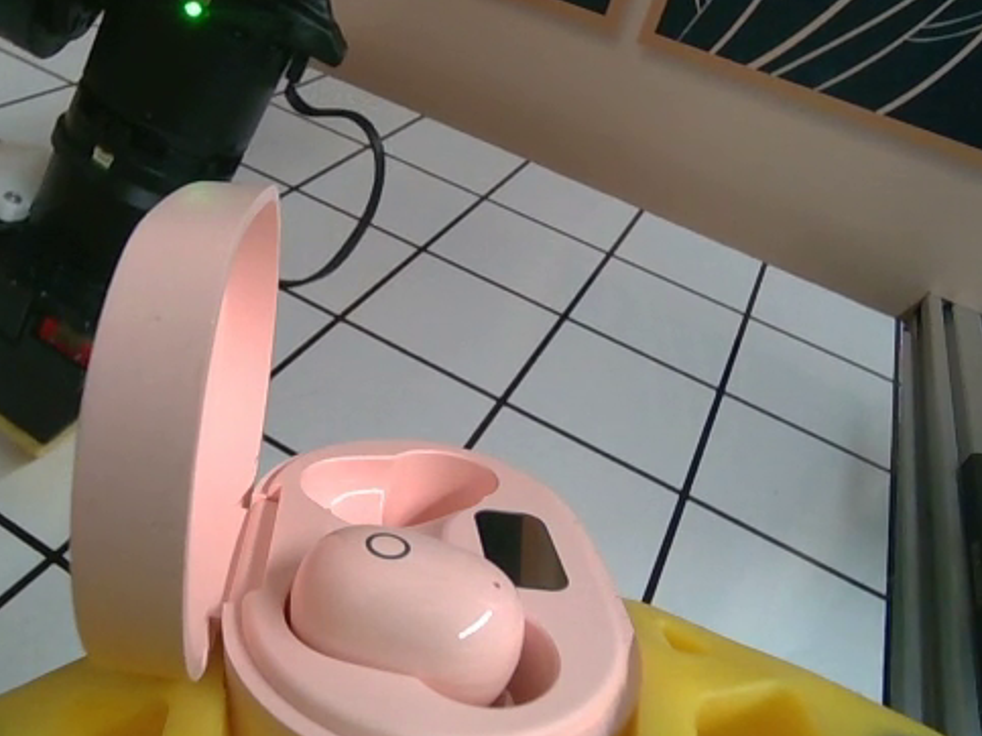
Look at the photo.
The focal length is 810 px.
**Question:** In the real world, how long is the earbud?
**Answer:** 2 centimeters

